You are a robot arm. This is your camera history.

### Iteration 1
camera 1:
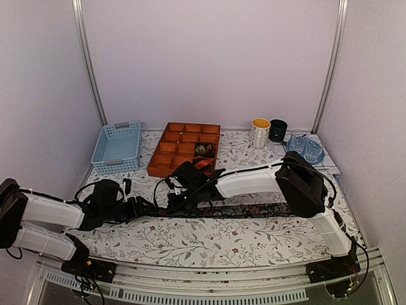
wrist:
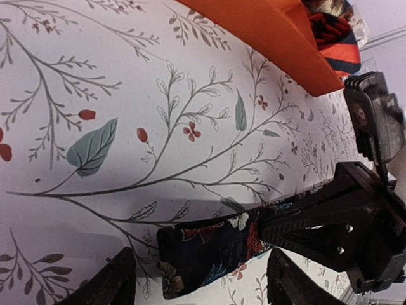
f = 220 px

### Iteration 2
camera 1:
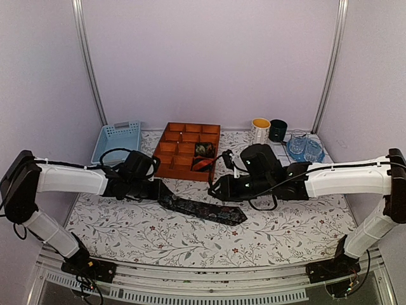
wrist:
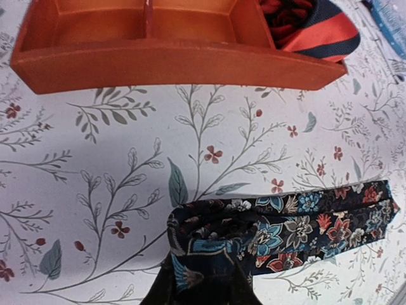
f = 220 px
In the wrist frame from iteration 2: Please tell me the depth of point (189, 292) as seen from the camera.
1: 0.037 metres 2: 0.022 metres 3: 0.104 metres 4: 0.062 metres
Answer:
4
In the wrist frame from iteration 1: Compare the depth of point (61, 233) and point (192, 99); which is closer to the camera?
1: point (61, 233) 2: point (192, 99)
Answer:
1

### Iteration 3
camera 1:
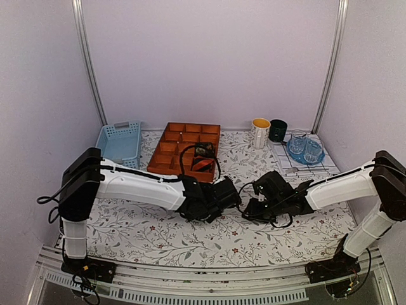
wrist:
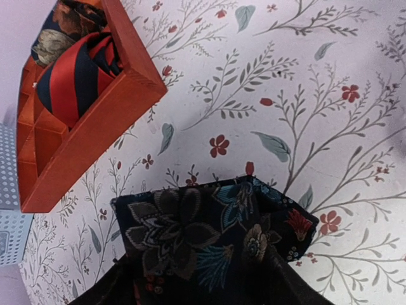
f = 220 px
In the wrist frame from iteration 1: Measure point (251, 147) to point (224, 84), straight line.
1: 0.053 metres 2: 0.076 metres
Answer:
1
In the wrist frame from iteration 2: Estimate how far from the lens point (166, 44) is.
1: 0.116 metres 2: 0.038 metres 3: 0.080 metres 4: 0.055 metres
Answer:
1
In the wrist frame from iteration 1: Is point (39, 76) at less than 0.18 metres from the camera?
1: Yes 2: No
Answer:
1
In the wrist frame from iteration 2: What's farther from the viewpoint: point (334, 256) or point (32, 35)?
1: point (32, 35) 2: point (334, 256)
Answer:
2
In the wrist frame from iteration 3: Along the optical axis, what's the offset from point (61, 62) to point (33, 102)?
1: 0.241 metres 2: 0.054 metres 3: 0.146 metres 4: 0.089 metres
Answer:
3
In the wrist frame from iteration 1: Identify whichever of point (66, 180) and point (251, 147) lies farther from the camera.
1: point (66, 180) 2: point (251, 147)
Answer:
2
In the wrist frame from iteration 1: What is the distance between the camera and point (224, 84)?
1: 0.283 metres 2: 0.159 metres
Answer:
2
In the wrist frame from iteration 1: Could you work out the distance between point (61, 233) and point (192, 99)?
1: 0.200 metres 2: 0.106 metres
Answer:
2
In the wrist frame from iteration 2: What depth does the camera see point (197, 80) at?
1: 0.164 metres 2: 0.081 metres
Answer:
1
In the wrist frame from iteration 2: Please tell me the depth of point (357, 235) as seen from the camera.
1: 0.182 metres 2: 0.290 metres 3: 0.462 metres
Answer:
1
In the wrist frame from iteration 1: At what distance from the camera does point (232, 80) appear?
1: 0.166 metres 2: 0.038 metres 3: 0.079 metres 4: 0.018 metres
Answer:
1
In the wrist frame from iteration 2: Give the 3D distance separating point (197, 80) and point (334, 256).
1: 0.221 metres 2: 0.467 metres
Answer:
1
